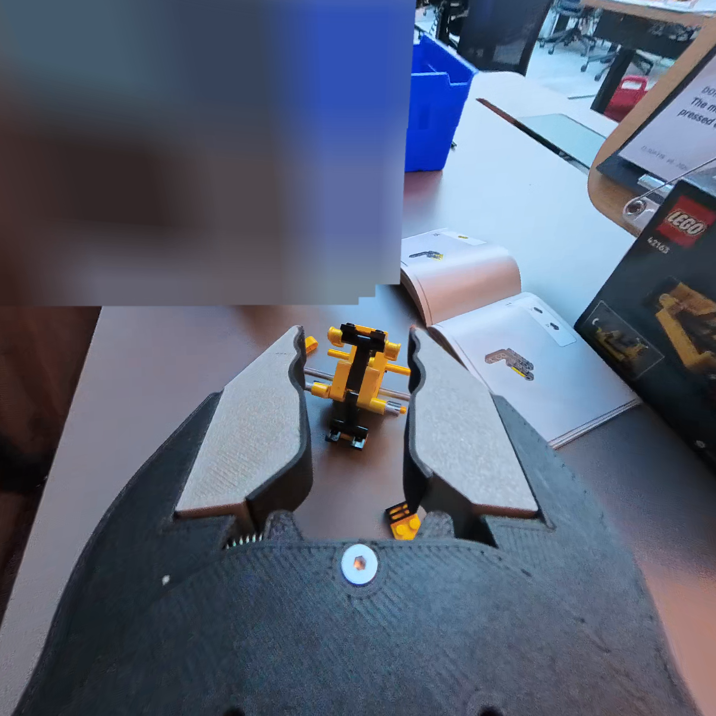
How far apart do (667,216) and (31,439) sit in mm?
401

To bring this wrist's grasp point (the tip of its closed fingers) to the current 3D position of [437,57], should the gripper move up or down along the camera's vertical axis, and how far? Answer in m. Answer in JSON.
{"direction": "up", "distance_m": 0.395}

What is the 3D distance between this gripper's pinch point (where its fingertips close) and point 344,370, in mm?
28

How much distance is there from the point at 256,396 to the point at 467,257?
237 millimetres

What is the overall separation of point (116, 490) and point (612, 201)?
416 millimetres

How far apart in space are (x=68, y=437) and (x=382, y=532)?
8.26 inches

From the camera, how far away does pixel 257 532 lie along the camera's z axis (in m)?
0.066

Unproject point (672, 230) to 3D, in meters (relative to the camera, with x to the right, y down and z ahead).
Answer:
(0.168, -0.068, 0.161)

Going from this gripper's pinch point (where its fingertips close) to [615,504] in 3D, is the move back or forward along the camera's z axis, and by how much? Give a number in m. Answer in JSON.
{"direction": "forward", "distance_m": 0.021}

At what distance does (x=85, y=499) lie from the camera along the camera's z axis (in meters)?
0.175

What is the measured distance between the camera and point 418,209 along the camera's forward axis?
0.358 metres

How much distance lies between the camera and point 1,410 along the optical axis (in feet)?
0.614

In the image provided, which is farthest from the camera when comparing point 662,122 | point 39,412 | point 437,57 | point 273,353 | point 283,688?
point 437,57

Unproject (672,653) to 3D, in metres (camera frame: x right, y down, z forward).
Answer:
(0.144, 0.135, 0.137)

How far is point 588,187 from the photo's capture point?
264mm

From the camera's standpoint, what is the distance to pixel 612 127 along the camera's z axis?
502 mm

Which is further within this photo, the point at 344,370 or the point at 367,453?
the point at 367,453

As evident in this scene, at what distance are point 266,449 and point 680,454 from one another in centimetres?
25.6

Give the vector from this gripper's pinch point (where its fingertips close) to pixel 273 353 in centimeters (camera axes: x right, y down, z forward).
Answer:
(-3.1, 1.2, -4.1)

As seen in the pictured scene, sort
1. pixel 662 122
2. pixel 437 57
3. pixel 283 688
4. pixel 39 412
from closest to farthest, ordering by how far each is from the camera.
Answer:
1. pixel 283 688
2. pixel 39 412
3. pixel 662 122
4. pixel 437 57

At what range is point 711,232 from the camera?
146 millimetres

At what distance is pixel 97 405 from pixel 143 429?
4.4 cm

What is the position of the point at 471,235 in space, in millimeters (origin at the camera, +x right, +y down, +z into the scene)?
(124, -134, 328)

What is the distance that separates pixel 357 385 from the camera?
0.552 ft

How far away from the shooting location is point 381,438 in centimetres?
19.6

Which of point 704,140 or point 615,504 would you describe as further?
point 704,140
